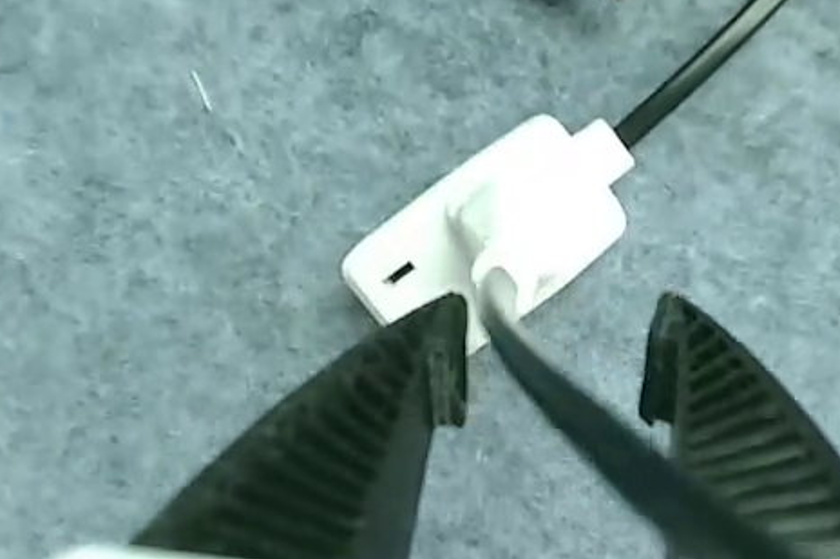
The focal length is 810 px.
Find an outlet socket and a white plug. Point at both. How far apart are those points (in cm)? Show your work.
Outlet socket: pixel (408, 268), depth: about 15.3 cm
White plug: pixel (560, 216), depth: about 14.8 cm
Difference in the image plane: about 3.0 cm
Depth difference = 15.3 - 14.8 = 0.5 cm
Distance = sqrt(difference in the image plane^2 + depth difference^2) = sqrt(3.0^2 + 0.5^2) = 3.0 cm
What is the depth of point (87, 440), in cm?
17.6
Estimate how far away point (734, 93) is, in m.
0.17
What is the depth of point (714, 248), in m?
0.17
